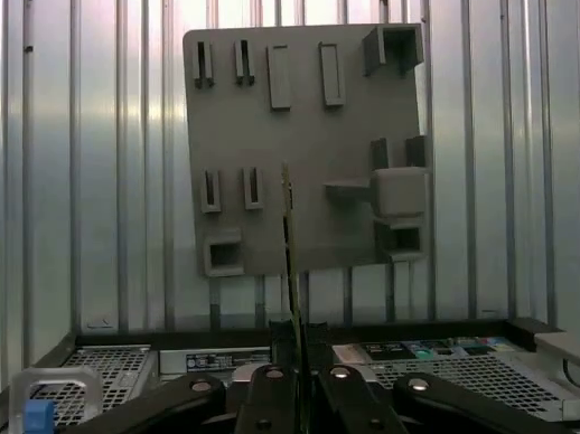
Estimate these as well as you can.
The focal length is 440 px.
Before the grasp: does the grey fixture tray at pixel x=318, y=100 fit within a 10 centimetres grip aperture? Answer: no
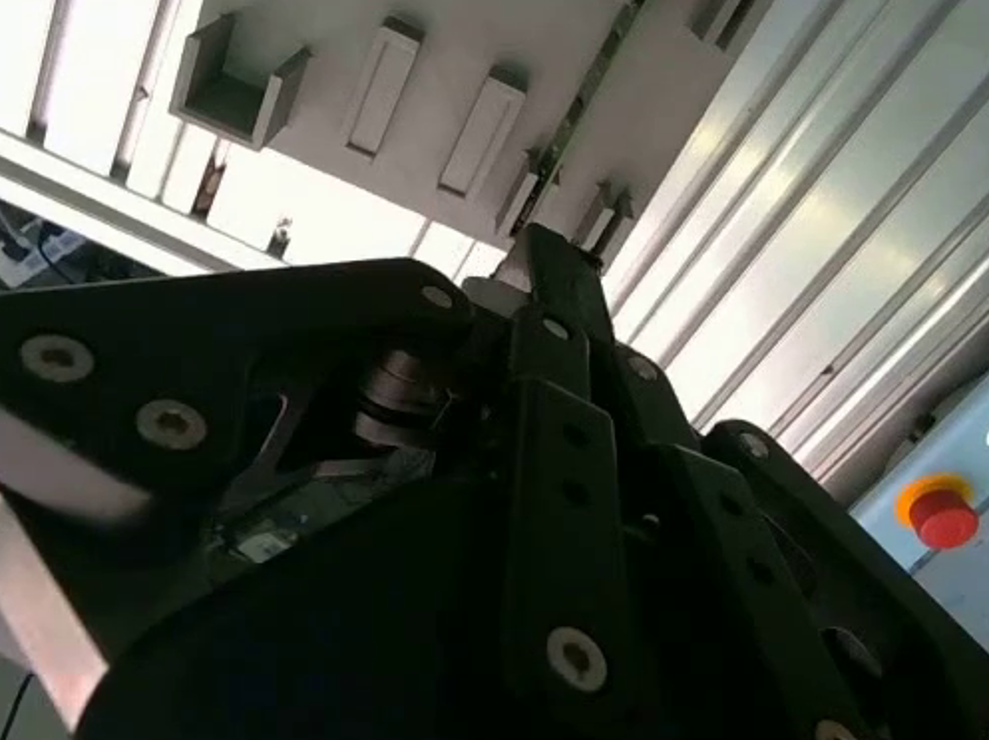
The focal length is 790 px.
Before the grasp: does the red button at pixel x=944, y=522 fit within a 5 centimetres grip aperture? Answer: yes
